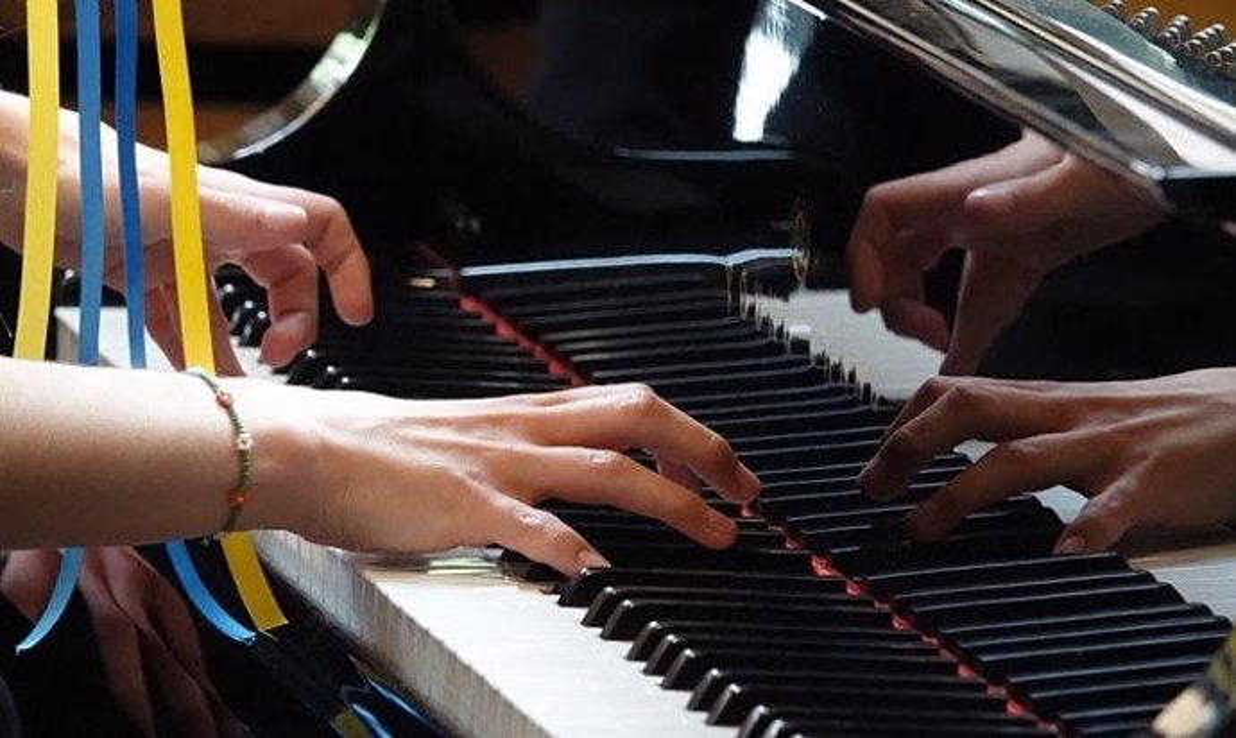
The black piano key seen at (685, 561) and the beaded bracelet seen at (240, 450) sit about 15 centimetres from each other.
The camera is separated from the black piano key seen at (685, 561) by 125 centimetres.
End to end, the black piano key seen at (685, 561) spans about 9 centimetres.
